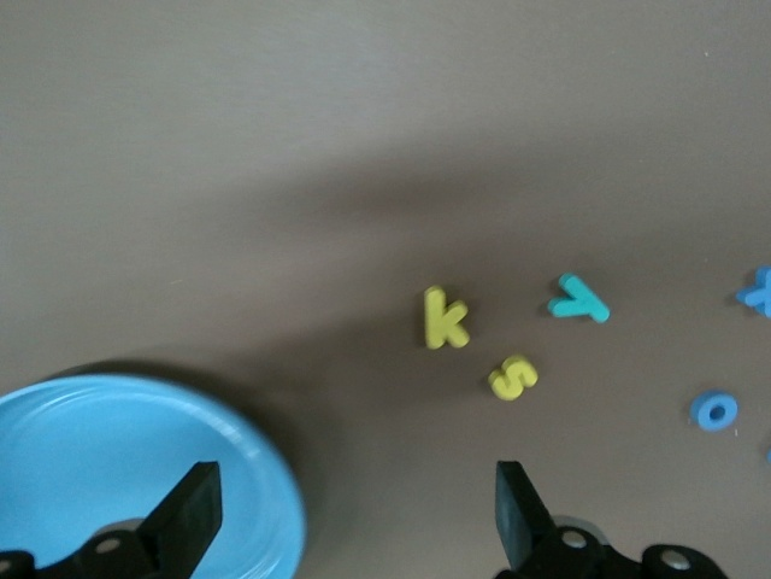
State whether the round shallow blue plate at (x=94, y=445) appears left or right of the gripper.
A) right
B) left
B)
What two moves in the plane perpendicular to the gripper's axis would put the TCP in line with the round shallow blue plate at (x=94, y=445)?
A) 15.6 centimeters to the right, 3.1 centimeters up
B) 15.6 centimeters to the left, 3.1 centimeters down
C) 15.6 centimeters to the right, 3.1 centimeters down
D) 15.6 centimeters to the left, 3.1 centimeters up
B)
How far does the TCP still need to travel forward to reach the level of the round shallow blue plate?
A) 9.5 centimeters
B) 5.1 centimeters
A)
